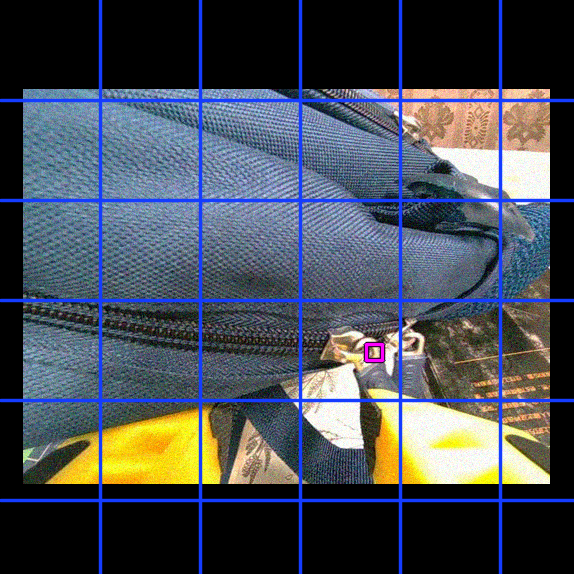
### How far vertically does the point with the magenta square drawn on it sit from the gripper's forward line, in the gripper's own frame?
1.8 centimetres up.

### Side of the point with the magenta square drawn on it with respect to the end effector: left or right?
Right.

